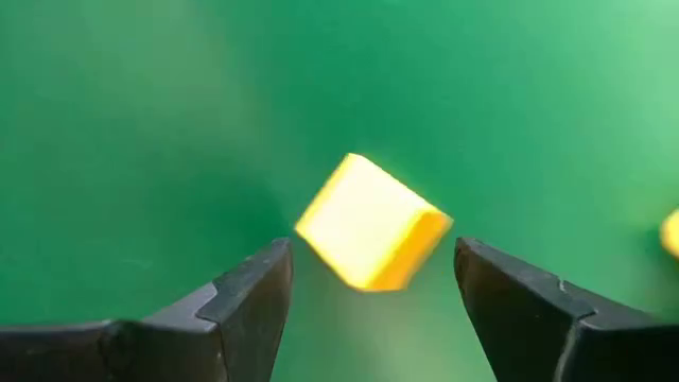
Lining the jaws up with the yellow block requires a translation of 0.4 cm left and 1.3 cm up.
